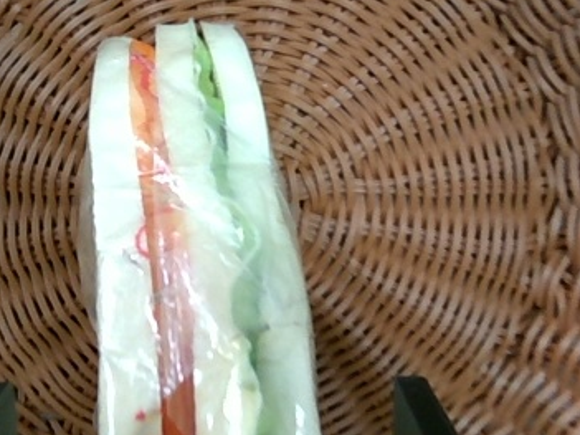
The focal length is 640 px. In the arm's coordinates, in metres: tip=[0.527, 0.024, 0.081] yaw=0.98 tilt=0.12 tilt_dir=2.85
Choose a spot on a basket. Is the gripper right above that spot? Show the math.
Basket: pixel (509, 78)
Going straight down, the gripper lands at: (200, 359)
Offset right in the picture: about 0.105 m
Offset up in the picture: about 0.074 m
Picture right, in the arm's axes = (cos(yaw), sin(yaw)) = (cos(0.98), sin(0.98)) = (0.557, 0.830)
Picture up, in the arm's axes = (-sin(yaw), cos(yaw)) = (-0.830, 0.557)
Move = offset right * picture right + offset up * picture up = 0.105 * (0.557, 0.830) + 0.074 * (-0.830, 0.557) = (-0.003, 0.128) m
Goal = tip + move = (0.527, 0.024) + (-0.003, 0.128) = (0.524, 0.152) m
Distance to move = sqrt((-0.003)^2 + 0.128^2) = 0.128 m
Lined up (within 0.02 m)? 0.128 >= 0.02, so no
